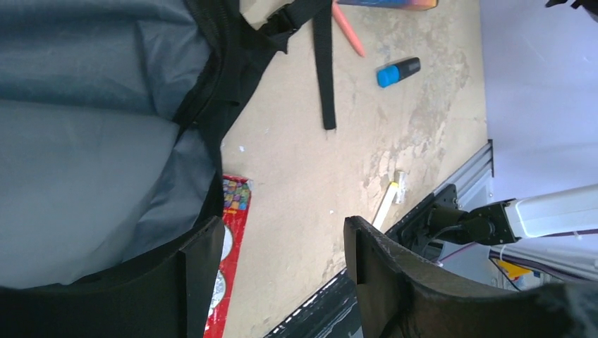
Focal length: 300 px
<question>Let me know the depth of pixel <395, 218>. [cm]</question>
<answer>52.6 cm</answer>
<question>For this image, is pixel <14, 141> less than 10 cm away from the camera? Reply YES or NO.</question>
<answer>NO</answer>
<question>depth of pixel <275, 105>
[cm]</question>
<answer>34.9 cm</answer>
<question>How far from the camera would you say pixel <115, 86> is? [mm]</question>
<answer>202 mm</answer>
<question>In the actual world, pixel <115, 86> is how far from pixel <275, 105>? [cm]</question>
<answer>17.5 cm</answer>
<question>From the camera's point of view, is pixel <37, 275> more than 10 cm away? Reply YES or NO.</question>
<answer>YES</answer>
